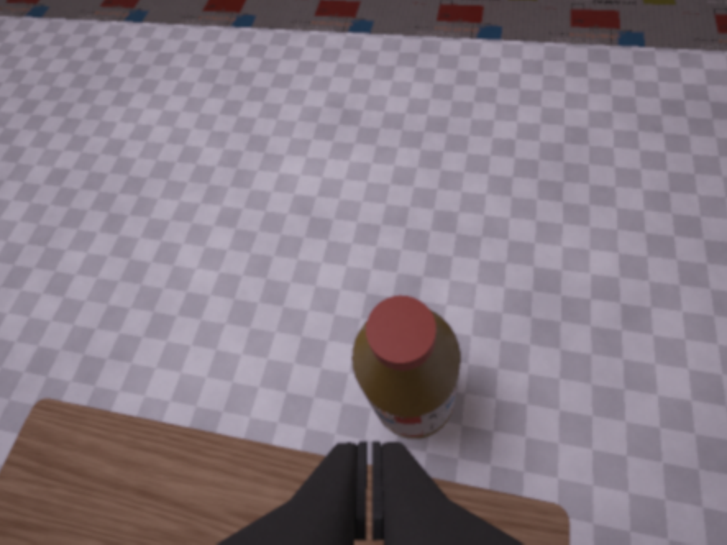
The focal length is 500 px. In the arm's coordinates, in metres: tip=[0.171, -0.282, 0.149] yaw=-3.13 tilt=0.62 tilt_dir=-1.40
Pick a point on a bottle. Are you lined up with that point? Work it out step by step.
Bottle: pixel (407, 380)
Going straight down, the gripper lands at: (408, 488)
Offset right in the image ≈ 0.007 m
Offset up in the image ≈ 0.038 m
Image right, in the arm's axes = (cos(yaw), sin(yaw)) = (cos(-3.13), sin(-3.13)) = (-1.000, -0.012)
Image up, in the arm's axes = (-sin(yaw), cos(yaw)) = (0.012, -1.000)
Move = offset right × image right + offset up × image up = 0.007 × (-1.000, -0.012) + 0.038 × (0.012, -1.000) = (-0.007, -0.038) m
New position = tip + move = (0.171, -0.282) + (-0.007, -0.038) = (0.164, -0.320) m
Distance to move = √((-0.007)² + (-0.038)²) = 0.039 m
Lined up (within 0.02 m)? 0.039 ≥ 0.02, so no
